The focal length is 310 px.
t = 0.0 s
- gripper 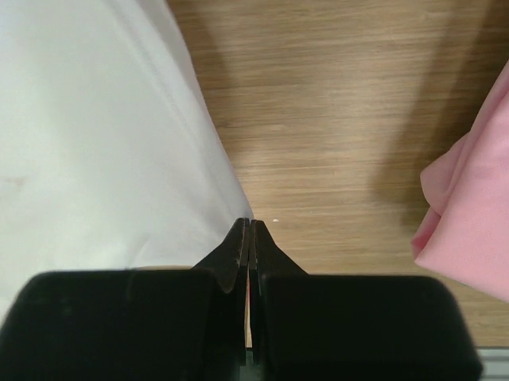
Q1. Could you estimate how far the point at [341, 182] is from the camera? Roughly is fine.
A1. I'd estimate 0.25 meters.

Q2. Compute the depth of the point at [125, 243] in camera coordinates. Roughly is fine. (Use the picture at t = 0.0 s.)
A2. It's 0.29 meters away.

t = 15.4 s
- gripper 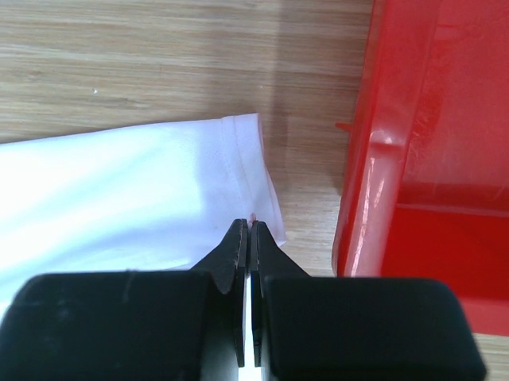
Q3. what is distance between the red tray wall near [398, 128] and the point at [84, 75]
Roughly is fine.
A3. Roughly 0.15 meters.

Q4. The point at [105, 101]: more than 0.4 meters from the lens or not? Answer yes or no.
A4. No.

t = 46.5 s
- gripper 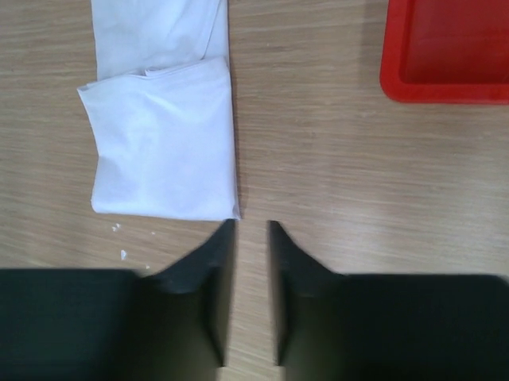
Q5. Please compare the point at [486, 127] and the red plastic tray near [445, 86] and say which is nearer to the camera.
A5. Looks like the red plastic tray near [445, 86].

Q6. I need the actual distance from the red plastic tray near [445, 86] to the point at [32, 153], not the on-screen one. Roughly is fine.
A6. My estimate is 0.59 meters.

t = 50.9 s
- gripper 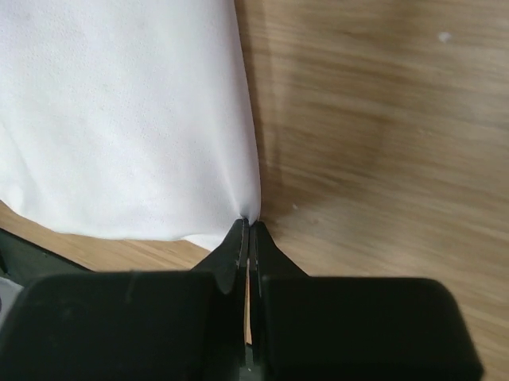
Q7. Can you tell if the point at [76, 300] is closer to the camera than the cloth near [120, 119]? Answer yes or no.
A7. Yes.

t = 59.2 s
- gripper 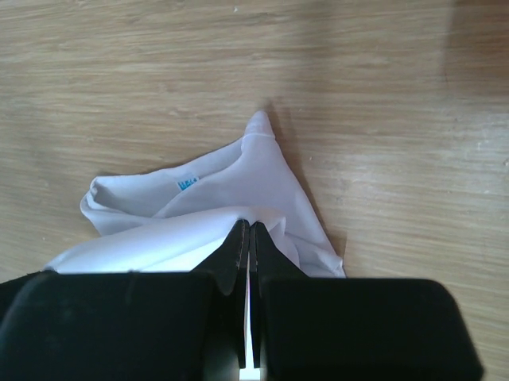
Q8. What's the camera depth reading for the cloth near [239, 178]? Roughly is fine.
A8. 0.20 meters or so.

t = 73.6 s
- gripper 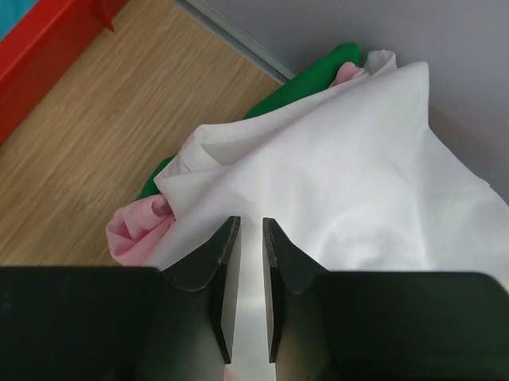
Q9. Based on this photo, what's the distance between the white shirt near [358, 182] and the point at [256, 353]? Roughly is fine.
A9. About 0.11 meters, straight-line.

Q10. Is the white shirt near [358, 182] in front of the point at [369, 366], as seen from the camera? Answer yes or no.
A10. No.

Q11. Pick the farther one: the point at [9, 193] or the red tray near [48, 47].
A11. The point at [9, 193] is further.

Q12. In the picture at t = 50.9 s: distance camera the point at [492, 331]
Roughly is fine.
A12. I'd say 0.14 meters.

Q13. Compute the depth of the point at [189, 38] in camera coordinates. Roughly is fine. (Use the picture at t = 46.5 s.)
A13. Maybe 0.37 meters.

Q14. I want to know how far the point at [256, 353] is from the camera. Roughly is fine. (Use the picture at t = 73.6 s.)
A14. Looks like 0.16 meters.

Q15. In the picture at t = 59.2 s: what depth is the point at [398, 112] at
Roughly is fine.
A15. 0.16 meters.

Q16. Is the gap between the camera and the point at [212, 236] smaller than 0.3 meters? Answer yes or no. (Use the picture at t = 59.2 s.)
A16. Yes.

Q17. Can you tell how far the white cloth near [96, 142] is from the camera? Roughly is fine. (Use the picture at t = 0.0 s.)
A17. It's about 0.25 meters away.

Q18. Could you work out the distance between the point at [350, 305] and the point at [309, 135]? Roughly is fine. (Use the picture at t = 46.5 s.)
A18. 0.32 meters or so.

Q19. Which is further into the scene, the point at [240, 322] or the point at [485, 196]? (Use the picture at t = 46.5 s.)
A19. The point at [240, 322] is deeper.

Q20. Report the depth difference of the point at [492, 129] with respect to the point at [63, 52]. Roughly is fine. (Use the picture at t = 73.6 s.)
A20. Around 0.03 meters, I think.

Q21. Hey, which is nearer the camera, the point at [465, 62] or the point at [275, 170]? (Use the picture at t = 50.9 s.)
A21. The point at [465, 62], by the look of it.

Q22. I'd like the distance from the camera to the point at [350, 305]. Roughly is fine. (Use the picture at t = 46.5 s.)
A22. The camera is 0.03 meters from the point at [350, 305].

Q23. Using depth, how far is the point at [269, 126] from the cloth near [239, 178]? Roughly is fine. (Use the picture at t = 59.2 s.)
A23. Somewhere around 0.04 meters.

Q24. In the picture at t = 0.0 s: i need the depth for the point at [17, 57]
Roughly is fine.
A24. About 0.22 meters.

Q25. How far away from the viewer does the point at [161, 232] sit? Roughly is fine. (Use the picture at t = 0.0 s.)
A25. Roughly 0.28 meters.

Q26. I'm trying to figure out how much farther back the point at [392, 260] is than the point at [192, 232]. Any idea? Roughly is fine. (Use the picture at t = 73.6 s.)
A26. About 0.03 meters.

